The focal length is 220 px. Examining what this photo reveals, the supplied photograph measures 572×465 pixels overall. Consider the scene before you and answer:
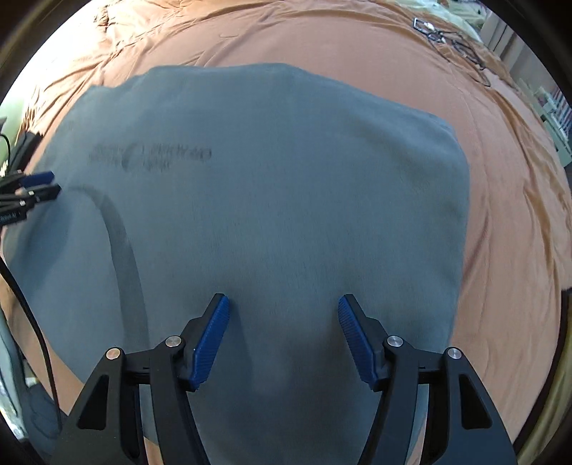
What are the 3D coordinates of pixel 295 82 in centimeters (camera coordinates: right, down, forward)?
(0.9, -13.7, 15.9)

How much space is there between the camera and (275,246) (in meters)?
0.13

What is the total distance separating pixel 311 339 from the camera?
122mm

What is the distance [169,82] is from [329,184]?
0.20 meters

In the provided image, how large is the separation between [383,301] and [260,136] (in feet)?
0.44

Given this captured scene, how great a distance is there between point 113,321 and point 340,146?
0.21 metres

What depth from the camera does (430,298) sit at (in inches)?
4.88

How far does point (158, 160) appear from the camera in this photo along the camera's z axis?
5.74 inches

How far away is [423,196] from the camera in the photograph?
0.14 metres

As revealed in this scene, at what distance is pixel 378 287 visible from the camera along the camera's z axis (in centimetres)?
12.6

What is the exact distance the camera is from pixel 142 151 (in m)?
0.15

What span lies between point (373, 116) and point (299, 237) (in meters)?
0.12

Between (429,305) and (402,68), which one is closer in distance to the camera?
(429,305)

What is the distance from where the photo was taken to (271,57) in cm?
19.6

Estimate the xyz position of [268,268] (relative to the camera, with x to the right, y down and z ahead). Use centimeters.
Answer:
(-1.0, 1.4, 12.8)

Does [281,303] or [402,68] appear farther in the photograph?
[402,68]

